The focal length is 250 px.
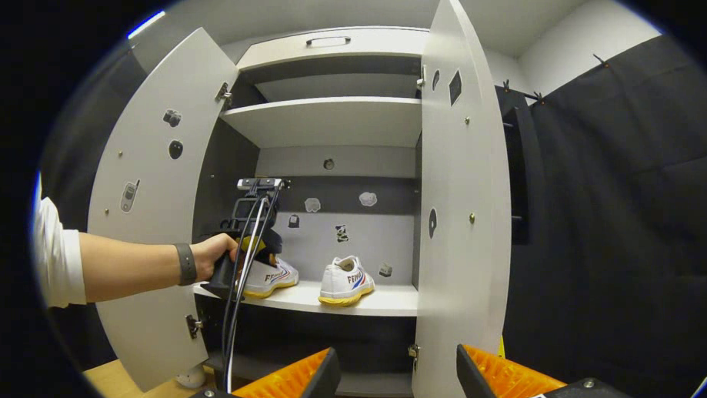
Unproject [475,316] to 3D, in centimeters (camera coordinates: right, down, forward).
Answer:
(9.0, 9.8, 14.7)

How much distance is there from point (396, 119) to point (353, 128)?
4.66 inches

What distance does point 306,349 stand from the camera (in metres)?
0.507

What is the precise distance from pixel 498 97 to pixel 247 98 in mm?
1081

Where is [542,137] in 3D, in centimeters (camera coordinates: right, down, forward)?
(85.1, -37.2, 86.6)

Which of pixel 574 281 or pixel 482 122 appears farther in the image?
pixel 574 281

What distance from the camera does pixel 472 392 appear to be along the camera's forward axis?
77 millimetres

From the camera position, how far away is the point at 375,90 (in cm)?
67.2

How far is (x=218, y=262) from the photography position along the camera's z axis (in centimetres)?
32.4

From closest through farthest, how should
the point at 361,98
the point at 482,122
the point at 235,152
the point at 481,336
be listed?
the point at 481,336 < the point at 482,122 < the point at 361,98 < the point at 235,152

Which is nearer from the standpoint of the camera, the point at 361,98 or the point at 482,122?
the point at 482,122

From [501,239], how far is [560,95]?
119.6 centimetres

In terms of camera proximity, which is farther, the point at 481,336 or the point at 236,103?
the point at 236,103

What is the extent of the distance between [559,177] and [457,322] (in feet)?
3.218

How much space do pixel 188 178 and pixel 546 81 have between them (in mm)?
2250

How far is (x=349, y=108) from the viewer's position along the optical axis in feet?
1.699

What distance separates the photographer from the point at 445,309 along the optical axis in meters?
0.220

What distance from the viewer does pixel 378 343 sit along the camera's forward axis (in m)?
0.550

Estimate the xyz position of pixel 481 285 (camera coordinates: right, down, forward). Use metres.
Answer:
(0.091, 0.069, 0.148)

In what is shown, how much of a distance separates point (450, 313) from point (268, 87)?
771 mm

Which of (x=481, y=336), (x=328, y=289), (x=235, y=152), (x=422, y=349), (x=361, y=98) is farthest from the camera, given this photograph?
(x=235, y=152)

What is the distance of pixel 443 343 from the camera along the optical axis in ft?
0.677

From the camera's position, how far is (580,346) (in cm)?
42.6
